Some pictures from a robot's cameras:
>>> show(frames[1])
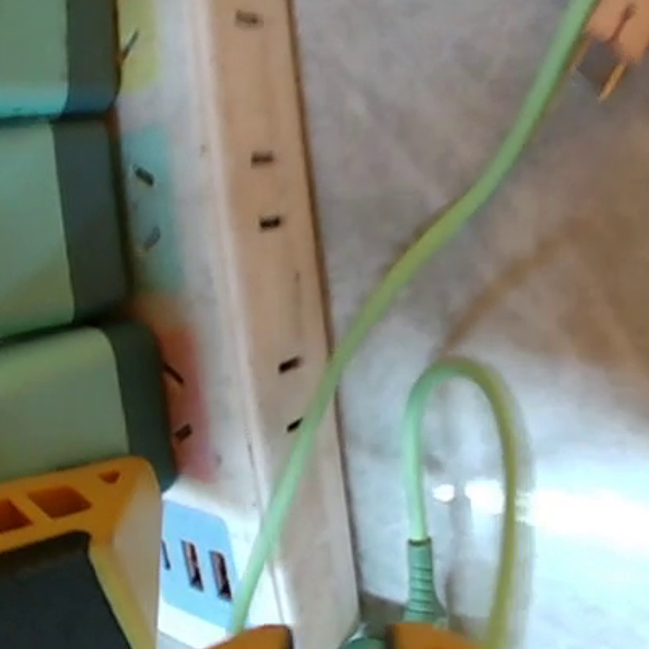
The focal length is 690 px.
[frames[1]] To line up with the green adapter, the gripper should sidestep left.
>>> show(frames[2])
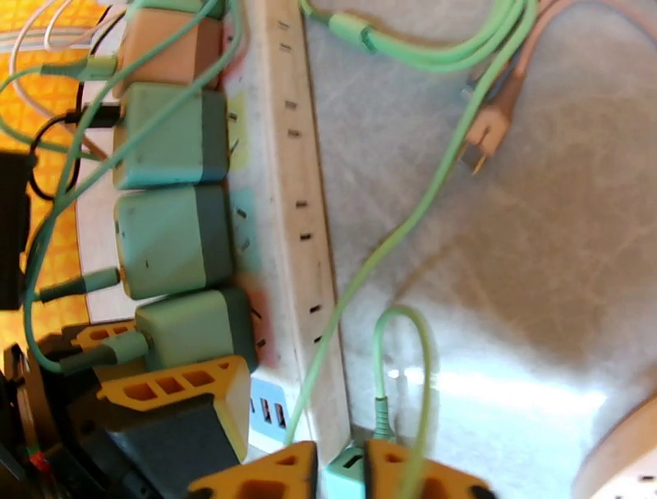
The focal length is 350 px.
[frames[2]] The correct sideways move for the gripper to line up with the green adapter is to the left.
